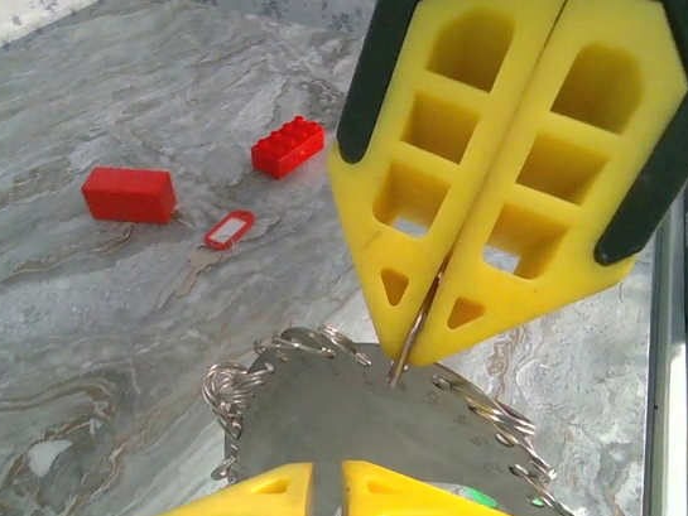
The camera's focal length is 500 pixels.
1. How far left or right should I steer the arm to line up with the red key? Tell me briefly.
Around 7.1cm to the left.
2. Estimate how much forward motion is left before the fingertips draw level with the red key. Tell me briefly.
Approximately 29.2cm.
